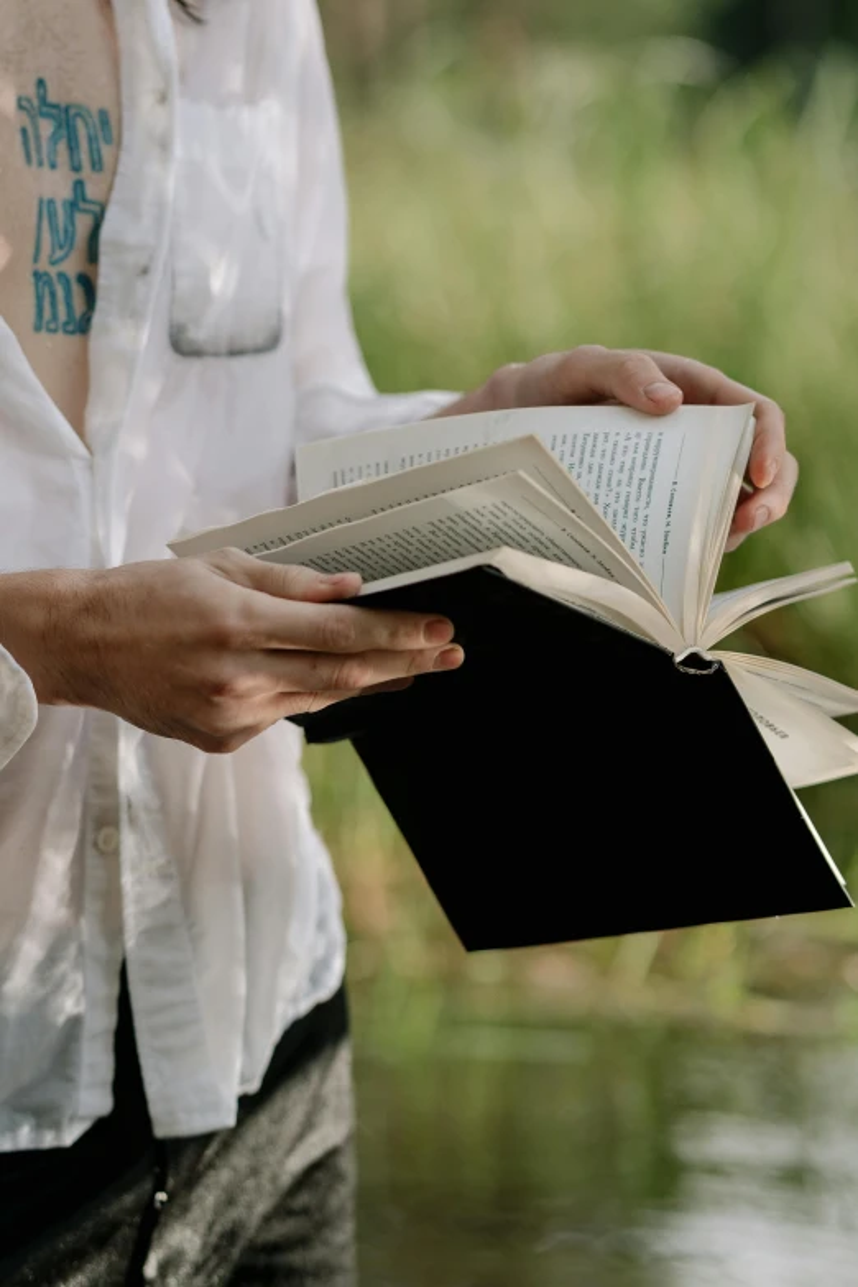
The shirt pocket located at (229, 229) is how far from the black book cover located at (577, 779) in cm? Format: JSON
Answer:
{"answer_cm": 28.3}
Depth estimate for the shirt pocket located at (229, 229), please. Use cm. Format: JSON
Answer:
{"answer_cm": 95.4}
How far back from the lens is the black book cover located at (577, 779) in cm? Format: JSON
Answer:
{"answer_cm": 85.3}
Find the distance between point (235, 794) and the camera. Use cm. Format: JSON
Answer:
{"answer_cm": 95.9}
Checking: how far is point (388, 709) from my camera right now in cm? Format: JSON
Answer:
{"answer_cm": 85.3}
